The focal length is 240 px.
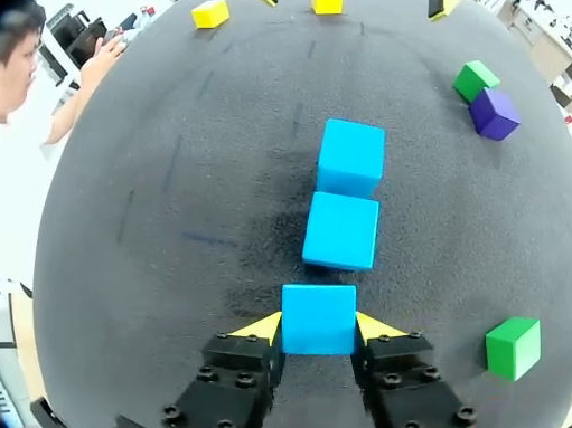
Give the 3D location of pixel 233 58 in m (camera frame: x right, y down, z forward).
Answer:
(-0.054, -0.144, 0.181)

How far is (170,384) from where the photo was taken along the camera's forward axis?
0.11 metres

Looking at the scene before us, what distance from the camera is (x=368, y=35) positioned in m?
0.18

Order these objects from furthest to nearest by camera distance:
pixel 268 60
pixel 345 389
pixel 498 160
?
pixel 268 60, pixel 498 160, pixel 345 389

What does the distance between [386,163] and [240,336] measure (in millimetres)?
126

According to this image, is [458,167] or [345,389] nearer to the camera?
[345,389]

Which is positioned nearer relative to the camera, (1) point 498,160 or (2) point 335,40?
(1) point 498,160

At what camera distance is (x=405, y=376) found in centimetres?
5.4

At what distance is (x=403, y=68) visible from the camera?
6.34 inches

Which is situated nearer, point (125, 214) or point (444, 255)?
point (444, 255)

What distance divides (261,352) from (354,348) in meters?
0.04

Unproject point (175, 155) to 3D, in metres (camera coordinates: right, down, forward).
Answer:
(-0.081, -0.042, 0.155)

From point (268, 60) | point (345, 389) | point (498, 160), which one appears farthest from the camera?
point (268, 60)

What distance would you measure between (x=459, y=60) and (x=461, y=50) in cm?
3.4

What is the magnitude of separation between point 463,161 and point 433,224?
6.0cm

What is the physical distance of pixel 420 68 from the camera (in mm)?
161

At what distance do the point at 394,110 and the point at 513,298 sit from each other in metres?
0.17

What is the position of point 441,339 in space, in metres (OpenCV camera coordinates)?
(0.089, 0.074, 0.102)

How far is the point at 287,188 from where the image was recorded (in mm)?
138

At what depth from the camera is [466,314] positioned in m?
0.10

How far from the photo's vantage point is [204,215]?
139 mm

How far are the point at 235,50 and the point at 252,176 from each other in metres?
0.14

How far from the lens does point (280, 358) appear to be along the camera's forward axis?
0.09 meters
